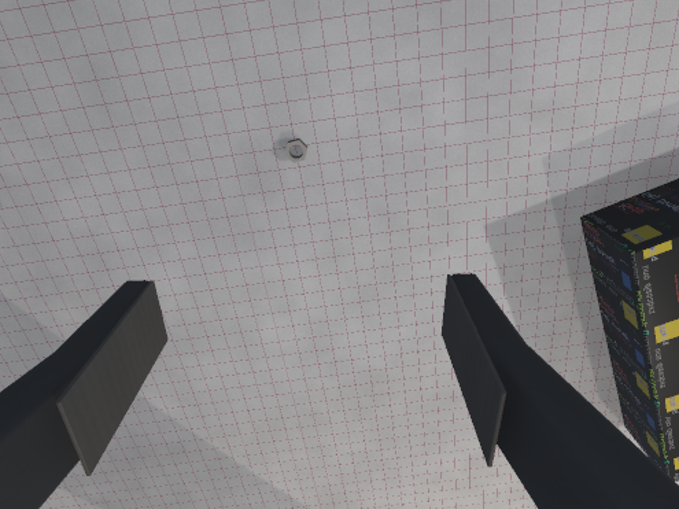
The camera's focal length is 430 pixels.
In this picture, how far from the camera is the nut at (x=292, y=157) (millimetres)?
206 millimetres
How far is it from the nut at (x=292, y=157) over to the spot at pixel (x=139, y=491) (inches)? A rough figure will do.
11 inches
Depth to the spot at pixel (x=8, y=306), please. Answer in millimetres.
244 millimetres
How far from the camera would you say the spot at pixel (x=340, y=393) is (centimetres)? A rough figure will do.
28 centimetres
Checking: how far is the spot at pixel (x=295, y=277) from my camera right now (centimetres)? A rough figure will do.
24 centimetres
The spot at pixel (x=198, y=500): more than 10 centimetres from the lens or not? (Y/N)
Y
